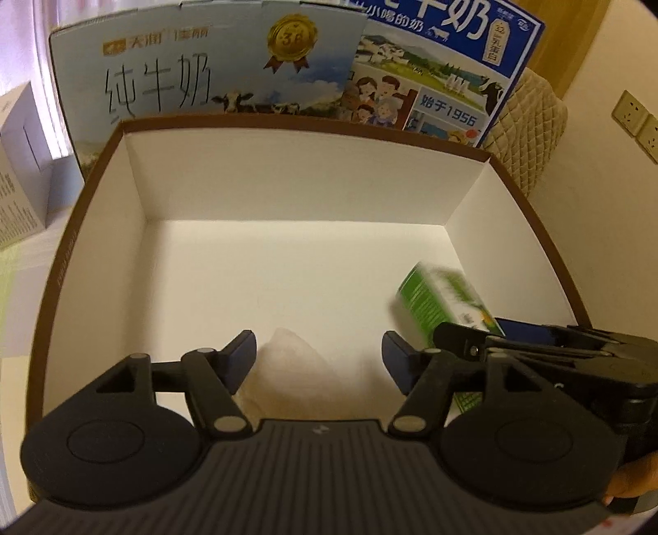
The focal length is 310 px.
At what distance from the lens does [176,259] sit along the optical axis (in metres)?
0.266

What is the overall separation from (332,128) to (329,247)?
0.123 metres

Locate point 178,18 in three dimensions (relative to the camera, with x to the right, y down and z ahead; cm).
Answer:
(-11.0, -18.6, 15.9)

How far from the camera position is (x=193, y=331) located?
23.4 centimetres

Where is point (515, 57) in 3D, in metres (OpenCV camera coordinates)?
(0.232, -0.246, 0.252)

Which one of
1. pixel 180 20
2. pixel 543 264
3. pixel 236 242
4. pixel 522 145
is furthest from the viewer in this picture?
pixel 522 145

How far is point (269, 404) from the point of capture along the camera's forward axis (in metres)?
0.215

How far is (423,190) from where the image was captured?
31.2cm

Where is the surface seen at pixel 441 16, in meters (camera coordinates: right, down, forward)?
(0.134, -0.277, 0.243)

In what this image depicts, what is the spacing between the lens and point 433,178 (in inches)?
11.74

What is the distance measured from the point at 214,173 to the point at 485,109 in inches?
13.24

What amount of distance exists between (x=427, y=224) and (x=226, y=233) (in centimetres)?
23.6

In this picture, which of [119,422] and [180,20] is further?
[180,20]

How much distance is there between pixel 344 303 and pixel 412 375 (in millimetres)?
179

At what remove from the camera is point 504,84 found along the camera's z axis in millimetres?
285

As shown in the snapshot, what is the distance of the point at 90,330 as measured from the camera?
145 mm

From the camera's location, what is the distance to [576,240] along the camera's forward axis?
0.630 m

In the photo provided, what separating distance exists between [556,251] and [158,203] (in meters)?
0.367

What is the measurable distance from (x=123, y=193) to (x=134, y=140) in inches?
1.75

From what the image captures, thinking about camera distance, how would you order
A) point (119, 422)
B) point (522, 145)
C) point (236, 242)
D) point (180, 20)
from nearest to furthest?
point (119, 422) < point (180, 20) < point (236, 242) < point (522, 145)

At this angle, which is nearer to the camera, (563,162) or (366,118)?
(366,118)

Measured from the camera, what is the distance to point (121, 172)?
19.7 centimetres

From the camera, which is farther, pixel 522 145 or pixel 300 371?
pixel 522 145
